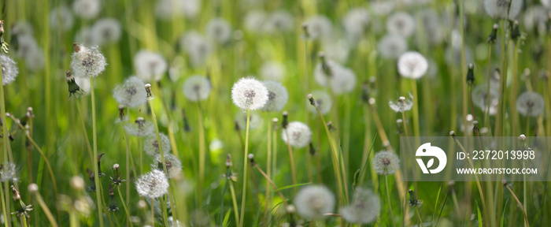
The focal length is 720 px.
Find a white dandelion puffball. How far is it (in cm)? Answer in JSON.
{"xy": [362, 207], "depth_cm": 82.2}
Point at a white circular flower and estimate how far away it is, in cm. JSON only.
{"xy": [249, 94], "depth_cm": 79.6}
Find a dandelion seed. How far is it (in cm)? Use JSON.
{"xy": [314, 202], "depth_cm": 82.8}
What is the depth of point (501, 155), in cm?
86.5
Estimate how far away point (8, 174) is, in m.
0.784
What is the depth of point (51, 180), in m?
0.975
